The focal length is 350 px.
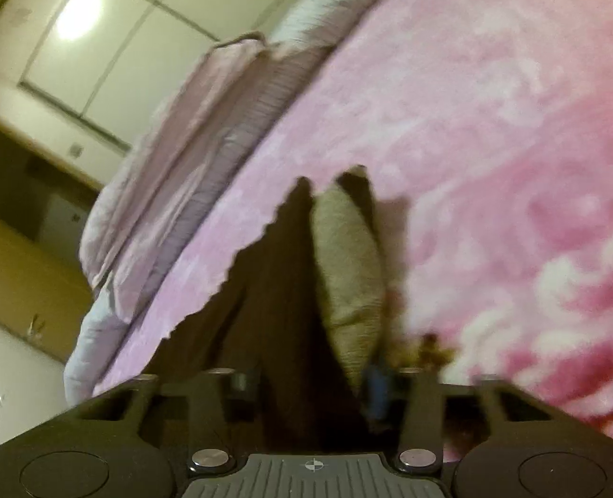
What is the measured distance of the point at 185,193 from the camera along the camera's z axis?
0.747 meters

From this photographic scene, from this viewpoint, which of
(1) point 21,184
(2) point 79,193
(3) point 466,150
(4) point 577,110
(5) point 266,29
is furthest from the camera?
(2) point 79,193

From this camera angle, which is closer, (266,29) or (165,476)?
(165,476)

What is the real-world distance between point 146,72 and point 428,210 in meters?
2.322

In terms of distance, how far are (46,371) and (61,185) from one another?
1.941m

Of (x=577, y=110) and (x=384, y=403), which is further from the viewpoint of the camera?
(x=577, y=110)

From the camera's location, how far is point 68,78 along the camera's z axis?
175.1cm

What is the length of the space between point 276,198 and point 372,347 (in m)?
0.343

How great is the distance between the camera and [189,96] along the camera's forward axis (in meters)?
0.661

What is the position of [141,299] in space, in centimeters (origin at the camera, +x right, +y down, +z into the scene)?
(-43.5, 12.9, 84.7)

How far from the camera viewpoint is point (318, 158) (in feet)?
1.298

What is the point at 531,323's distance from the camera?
3.84 inches

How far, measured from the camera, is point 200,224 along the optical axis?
2.568ft

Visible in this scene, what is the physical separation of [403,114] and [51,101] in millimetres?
2556

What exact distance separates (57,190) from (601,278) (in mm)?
3750

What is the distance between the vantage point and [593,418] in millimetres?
63

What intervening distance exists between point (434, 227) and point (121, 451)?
6.30 inches

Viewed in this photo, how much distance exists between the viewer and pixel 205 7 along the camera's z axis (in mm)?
1776

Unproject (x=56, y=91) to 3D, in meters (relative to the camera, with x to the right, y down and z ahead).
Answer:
(-1.696, -1.104, 1.763)

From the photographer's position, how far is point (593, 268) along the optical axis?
0.281ft

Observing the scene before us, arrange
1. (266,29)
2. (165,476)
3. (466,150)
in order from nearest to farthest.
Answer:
1. (165,476)
2. (466,150)
3. (266,29)

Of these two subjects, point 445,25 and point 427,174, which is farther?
point 445,25

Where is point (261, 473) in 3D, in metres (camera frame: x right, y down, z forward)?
(-0.008, 0.039, 0.052)
